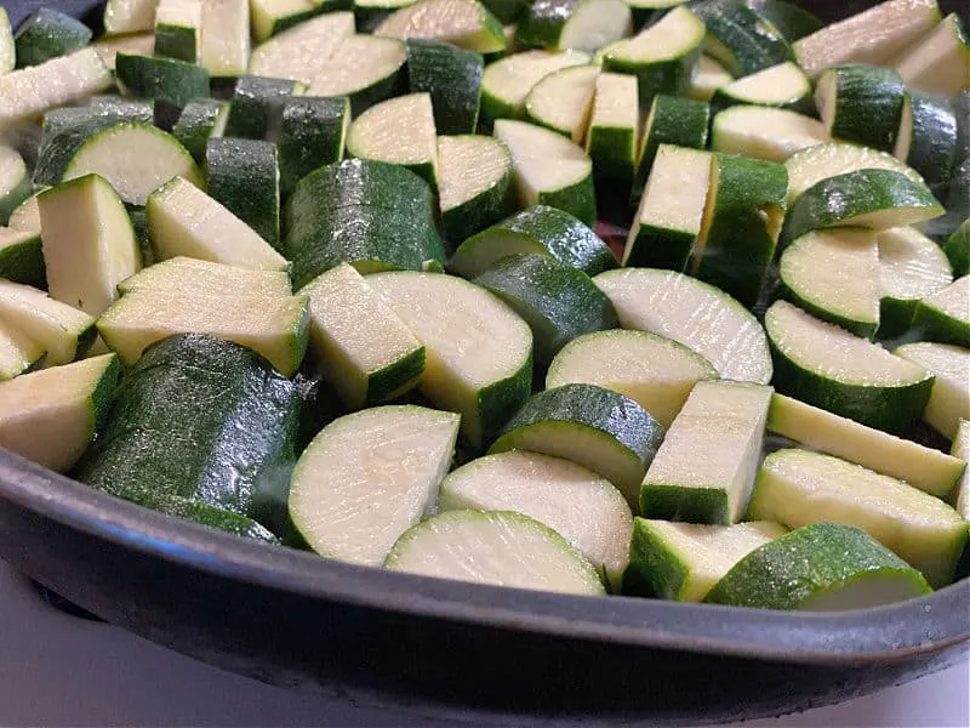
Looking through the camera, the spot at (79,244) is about 0.379 meters away.
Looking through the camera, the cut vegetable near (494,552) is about 0.317 meters away.
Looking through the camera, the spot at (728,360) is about 0.389 meters away.
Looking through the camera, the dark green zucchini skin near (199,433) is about 0.342 meters away.
